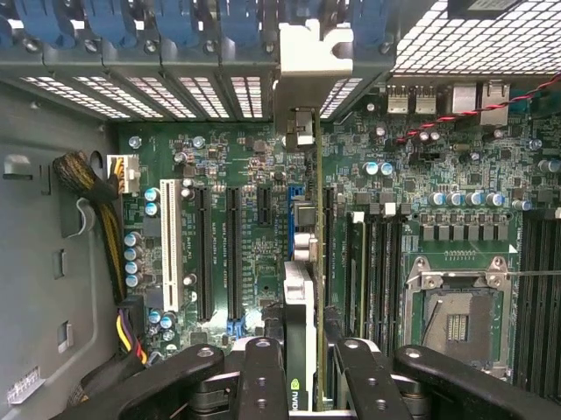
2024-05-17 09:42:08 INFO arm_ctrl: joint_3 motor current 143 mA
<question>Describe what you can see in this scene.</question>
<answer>The photo looks into an open computer case with a large circuit board that has expansion slots, memory slots and a processor socket area. A black gripper reaches in from the bottom edge around an upright card. Bundled cables run along the left side, and metal vents line the top.</answer>
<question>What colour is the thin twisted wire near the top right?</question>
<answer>Red and black</answer>
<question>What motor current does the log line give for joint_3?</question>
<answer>143 mA</answer>
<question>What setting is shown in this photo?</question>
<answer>It is the inside of an open metal computer case with a circuit board mounted in it.</answer>
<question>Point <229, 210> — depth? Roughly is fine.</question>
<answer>Its depth is about 229 mm.</answer>
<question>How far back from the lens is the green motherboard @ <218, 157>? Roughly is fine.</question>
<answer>231 mm.</answer>
